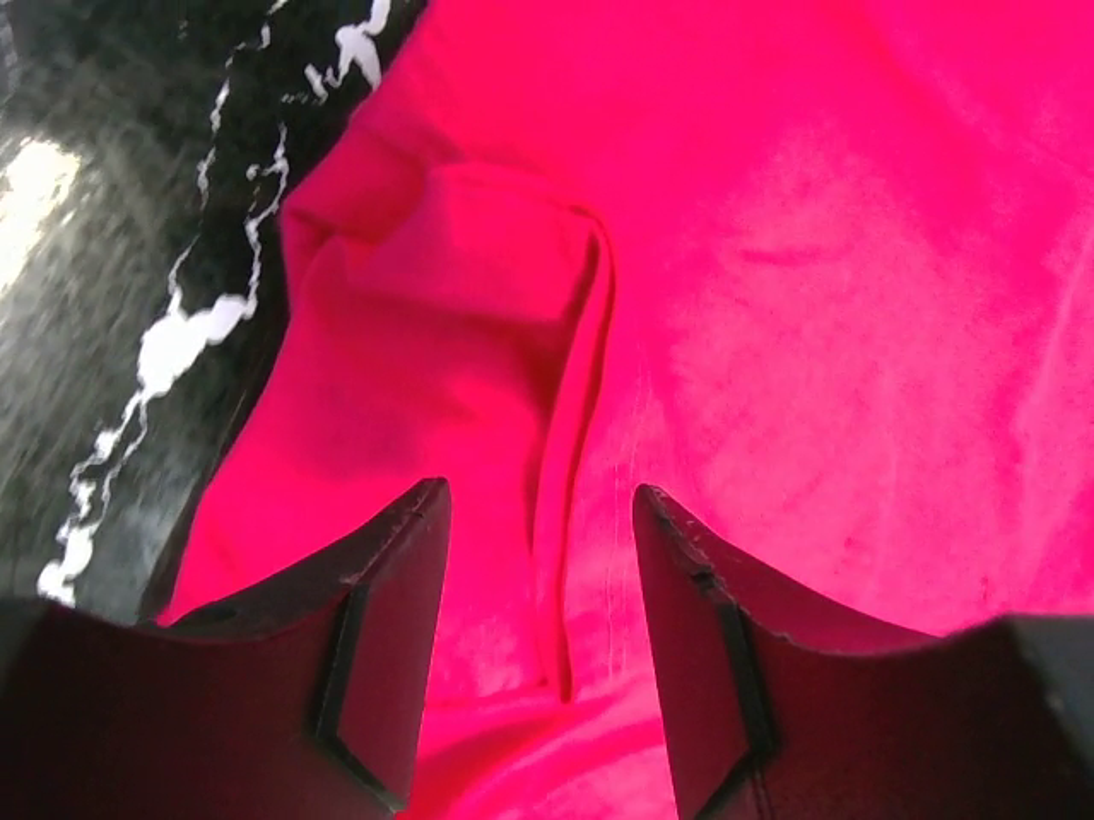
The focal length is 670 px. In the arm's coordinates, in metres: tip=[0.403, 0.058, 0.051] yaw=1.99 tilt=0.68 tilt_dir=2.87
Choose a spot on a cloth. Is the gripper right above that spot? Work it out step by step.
Cloth: pixel (746, 255)
Going straight down, the gripper lands at: (494, 458)
Offset right in the image ≈ 0.082 m
Offset up in the image ≈ 0.047 m
Image right, in the arm's axes = (cos(yaw), sin(yaw)) = (cos(1.99), sin(1.99)) = (-0.407, 0.913)
Image up, in the arm's axes = (-sin(yaw), cos(yaw)) = (-0.913, -0.407)
Move = offset right * image right + offset up * image up = 0.082 * (-0.407, 0.913) + 0.047 * (-0.913, -0.407) = (-0.076, 0.056) m
Target = tip + move = (0.403, 0.058) + (-0.076, 0.056) = (0.327, 0.114) m
Length of the move = sqrt((-0.076)^2 + 0.056^2) = 0.094 m
Lined up (within 0.02 m)? 0.094 >= 0.02, so no
